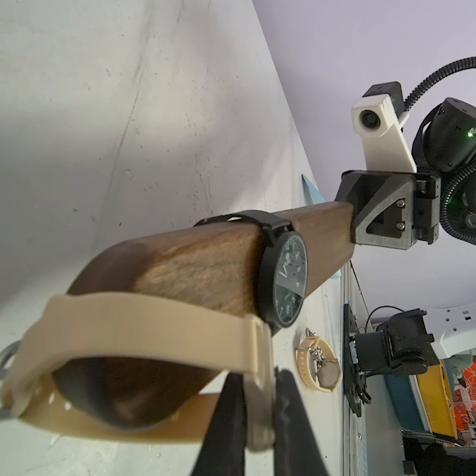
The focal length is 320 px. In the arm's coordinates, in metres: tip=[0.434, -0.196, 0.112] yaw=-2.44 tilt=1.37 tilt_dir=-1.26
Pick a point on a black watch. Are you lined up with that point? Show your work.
Black watch: at (281, 289)
Spot straight below the gripper: (58, 412)
Offset right in the image ≈ 0.026 m
Offset up in the image ≈ 0.041 m
Image right, in the arm's axes = (cos(yaw), sin(yaw)) = (cos(-2.44), sin(-2.44)) = (-0.764, -0.645)
Image up, in the arm's axes = (-sin(yaw), cos(yaw)) = (0.645, -0.764)
Move = offset right × image right + offset up × image up = 0.026 × (-0.764, -0.645) + 0.041 × (0.645, -0.764) = (0.007, -0.048) m
Target = tip + move = (0.434, -0.196) + (0.007, -0.048) = (0.441, -0.244) m
Distance to move = √(0.007² + (-0.048)²) = 0.049 m
Lined up (within 0.02 m)? 0.049 ≥ 0.02, so no
